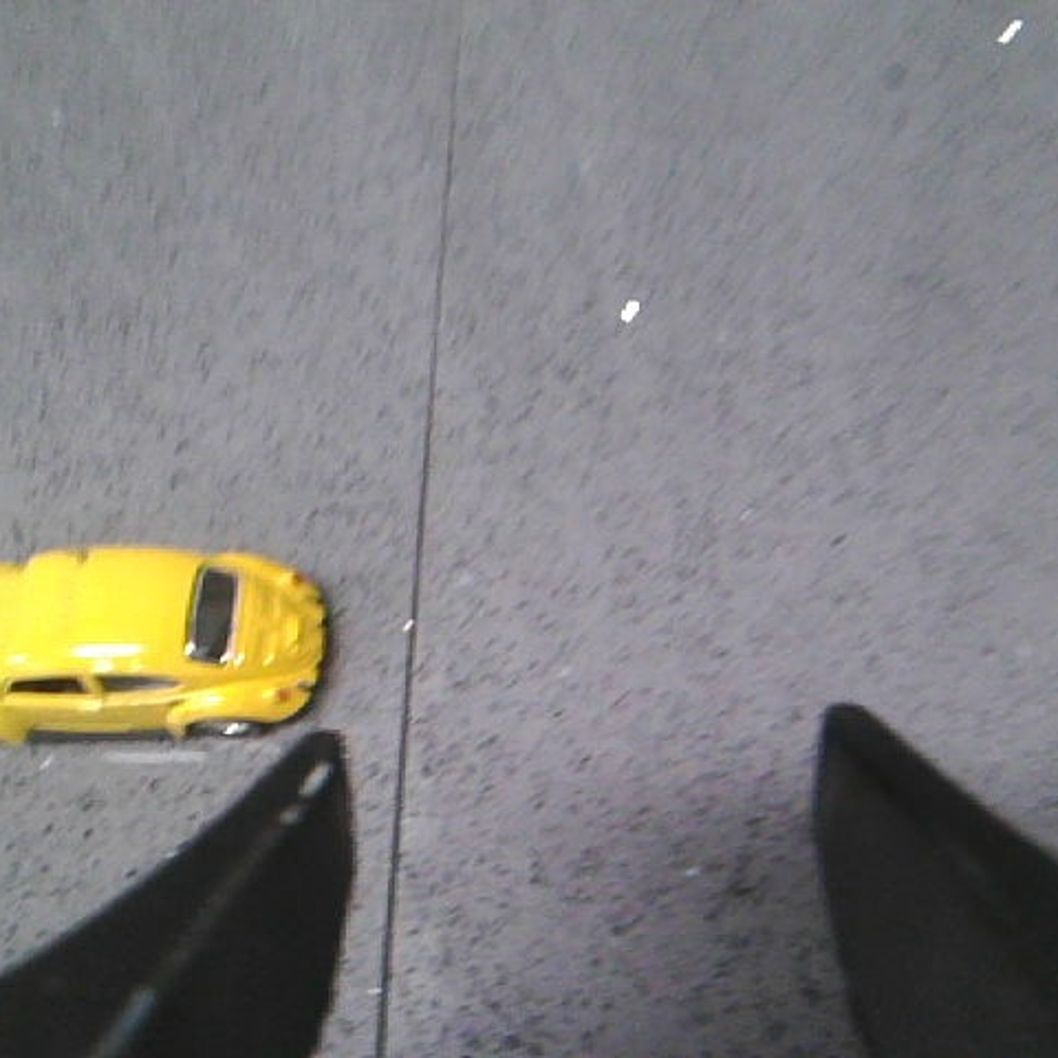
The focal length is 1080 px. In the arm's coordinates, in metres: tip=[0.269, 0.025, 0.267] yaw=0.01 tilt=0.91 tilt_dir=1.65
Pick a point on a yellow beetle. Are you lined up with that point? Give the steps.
Yellow beetle: pixel (98, 640)
Going straight down, the gripper lands at: (668, 1000)
Gap right in the image ~ -0.131 m
Gap up in the image ~ 0.078 m
Image right, in the arm's axes = (cos(yaw), sin(yaw)) = (cos(0.01), sin(0.01)) = (1.000, 0.010)
Image up, in the arm's axes = (-sin(yaw), cos(yaw)) = (-0.010, 1.000)
Move = gap right * image right + gap up * image up = -0.131 * (1.000, 0.010) + 0.078 * (-0.010, 1.000) = (-0.132, 0.077) m
Goal = tip + move = (0.269, 0.025) + (-0.132, 0.077) = (0.137, 0.102) m
Length of the move = sqrt((-0.132)**2 + 0.077**2) = 0.153 m
Lined up (within 0.02 m)? 0.153 >= 0.02, so no
